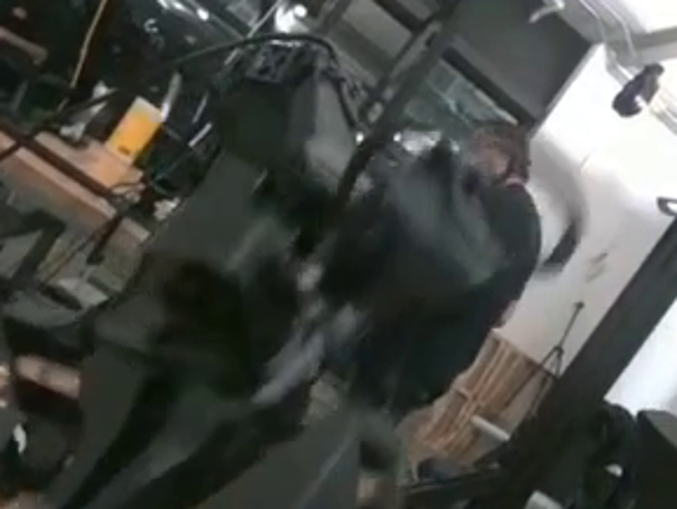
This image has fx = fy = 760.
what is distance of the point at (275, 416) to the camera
0.30 m

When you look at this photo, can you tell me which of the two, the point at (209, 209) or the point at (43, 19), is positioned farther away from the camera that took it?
the point at (43, 19)

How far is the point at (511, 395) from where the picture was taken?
5.10 m

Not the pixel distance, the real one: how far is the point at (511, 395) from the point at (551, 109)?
1.96 m

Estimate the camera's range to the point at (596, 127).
4.93 m

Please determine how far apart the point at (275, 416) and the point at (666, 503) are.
0.23 m

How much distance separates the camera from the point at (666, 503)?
0.09 m

